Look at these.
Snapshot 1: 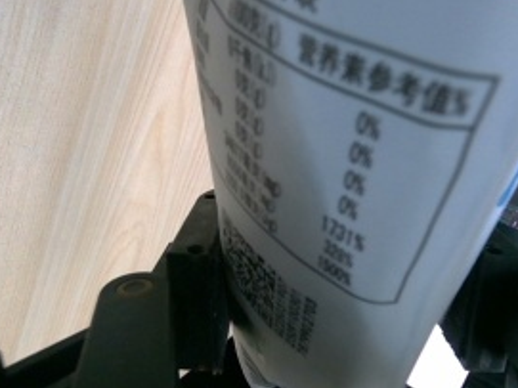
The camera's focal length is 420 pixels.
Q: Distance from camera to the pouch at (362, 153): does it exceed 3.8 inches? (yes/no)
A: no
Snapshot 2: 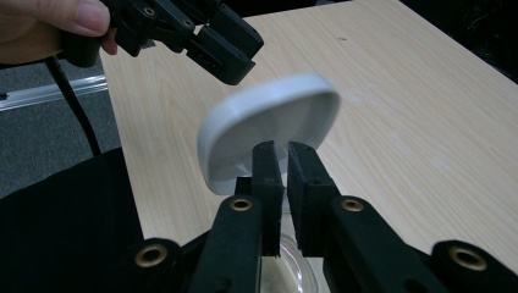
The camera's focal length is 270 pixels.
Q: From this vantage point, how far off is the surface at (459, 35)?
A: approximately 62.9 inches
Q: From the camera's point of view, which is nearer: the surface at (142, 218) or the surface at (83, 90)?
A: the surface at (142, 218)
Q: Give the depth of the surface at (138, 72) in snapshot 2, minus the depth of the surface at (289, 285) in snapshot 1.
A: 11.6 inches
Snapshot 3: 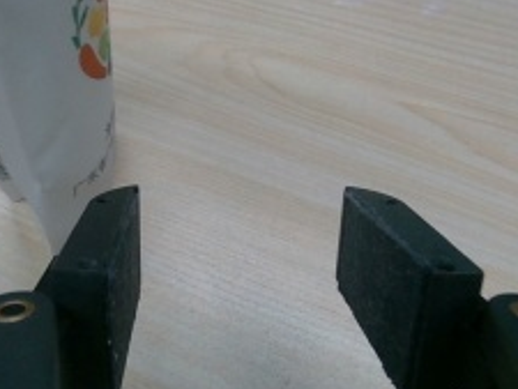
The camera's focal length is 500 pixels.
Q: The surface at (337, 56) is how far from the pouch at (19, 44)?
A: approximately 6.5 inches
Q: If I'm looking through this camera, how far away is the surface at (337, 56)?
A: approximately 9.4 inches
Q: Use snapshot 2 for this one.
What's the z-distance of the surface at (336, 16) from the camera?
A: approximately 19.8 inches
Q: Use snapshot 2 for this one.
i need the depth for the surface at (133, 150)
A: approximately 11.5 inches
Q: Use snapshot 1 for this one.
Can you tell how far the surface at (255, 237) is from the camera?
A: approximately 2.6 inches
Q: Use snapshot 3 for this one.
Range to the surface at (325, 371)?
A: approximately 5.7 inches
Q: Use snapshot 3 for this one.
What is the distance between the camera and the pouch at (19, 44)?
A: approximately 4.0 inches
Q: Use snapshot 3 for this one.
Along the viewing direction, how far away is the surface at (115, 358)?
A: approximately 2.9 inches
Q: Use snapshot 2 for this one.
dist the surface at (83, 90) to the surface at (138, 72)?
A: approximately 37.1 inches
